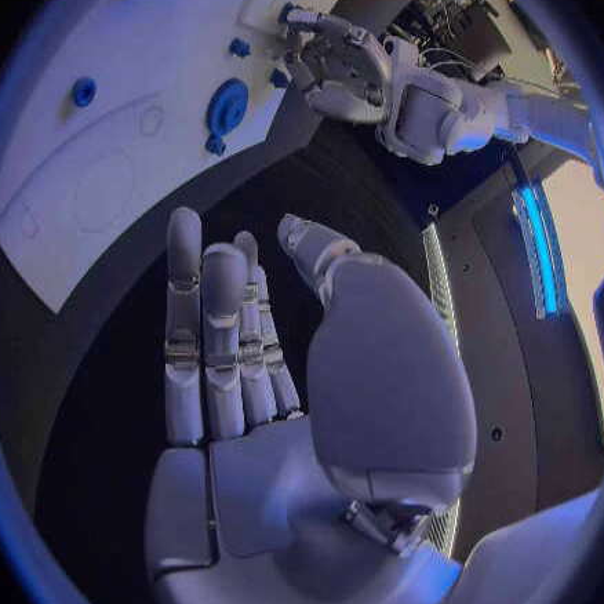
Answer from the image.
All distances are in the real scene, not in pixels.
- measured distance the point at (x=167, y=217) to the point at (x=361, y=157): 177 cm
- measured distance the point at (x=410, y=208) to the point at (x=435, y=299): 94 cm
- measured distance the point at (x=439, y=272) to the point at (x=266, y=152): 177 cm
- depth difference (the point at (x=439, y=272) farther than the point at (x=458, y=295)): 25 cm
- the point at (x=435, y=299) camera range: 140 cm
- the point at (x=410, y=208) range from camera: 181 cm
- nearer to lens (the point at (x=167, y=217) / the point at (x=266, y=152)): the point at (x=167, y=217)
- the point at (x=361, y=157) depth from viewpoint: 148 cm
